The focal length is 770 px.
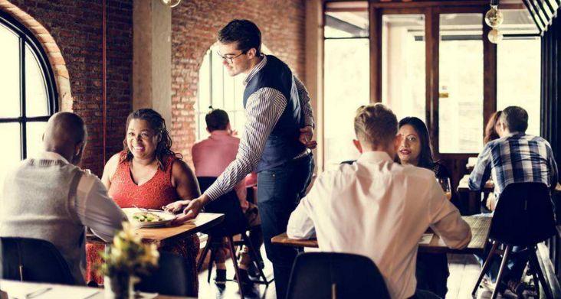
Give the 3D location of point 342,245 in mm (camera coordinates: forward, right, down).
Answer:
(2826, 228, 350)

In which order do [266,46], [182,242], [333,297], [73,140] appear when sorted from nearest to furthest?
1. [333,297]
2. [73,140]
3. [182,242]
4. [266,46]

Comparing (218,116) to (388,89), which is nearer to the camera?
(218,116)

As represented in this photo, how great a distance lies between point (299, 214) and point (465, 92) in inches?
313

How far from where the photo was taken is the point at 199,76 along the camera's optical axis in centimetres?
832

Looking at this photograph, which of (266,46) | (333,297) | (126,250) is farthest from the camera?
(266,46)

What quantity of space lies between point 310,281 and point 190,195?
6.45 feet

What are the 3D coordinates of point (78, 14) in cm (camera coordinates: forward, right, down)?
(609, -159, -107)

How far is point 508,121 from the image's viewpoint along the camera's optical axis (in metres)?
5.89

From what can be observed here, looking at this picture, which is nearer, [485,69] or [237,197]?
[237,197]

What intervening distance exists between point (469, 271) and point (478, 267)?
0.25 metres

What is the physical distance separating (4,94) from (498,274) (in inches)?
150

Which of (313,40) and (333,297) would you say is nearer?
(333,297)

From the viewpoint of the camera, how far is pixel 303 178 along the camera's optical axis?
4.25 metres

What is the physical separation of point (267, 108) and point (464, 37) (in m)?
7.16

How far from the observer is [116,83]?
663cm

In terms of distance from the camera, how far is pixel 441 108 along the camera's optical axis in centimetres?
1086

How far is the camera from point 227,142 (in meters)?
6.93

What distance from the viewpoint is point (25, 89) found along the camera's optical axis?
581 cm

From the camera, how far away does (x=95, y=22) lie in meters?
6.31

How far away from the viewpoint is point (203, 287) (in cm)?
652

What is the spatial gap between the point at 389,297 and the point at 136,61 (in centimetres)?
467

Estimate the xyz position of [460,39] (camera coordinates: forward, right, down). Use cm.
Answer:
(1063, 247, -152)
